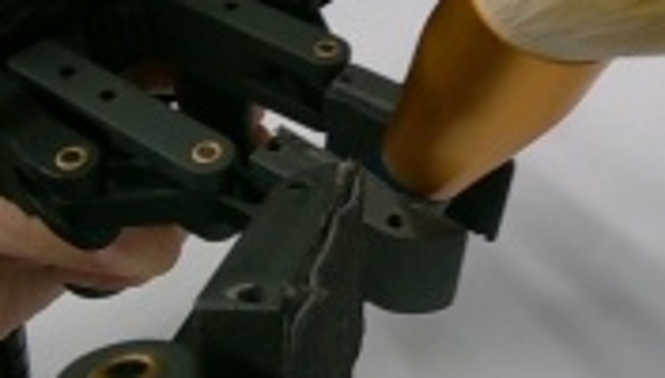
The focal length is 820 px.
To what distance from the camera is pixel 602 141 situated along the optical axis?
299mm

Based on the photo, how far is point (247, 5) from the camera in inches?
7.04

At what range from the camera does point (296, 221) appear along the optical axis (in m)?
0.087

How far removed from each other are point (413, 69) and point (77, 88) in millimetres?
67

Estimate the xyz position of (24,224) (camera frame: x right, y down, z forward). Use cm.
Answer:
(-6.0, 0.7, 17.8)

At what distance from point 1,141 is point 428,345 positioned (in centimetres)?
15.9

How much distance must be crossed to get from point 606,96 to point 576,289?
101 millimetres

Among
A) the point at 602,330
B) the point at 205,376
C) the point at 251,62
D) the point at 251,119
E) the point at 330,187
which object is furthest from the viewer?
the point at 602,330

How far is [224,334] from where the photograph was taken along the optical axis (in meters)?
0.072

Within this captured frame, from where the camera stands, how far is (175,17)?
181 mm

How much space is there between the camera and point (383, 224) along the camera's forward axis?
0.139 meters

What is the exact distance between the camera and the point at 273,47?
17.3cm

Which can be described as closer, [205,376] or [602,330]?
[205,376]

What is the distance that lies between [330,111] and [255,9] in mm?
29

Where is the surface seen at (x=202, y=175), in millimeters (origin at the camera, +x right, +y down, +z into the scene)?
(-21, -2, 147)

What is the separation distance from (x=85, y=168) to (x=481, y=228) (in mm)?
74

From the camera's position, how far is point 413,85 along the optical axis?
4.95 inches

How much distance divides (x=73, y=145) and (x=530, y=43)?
0.290ft

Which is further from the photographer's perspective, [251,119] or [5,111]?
[251,119]

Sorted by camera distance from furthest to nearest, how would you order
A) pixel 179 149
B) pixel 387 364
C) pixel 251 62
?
pixel 387 364
pixel 251 62
pixel 179 149

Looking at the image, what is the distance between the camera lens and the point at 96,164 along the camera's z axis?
0.149 metres

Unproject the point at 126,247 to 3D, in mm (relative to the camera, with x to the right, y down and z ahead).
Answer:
(-42, 12, 182)

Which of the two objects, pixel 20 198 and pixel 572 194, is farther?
pixel 572 194
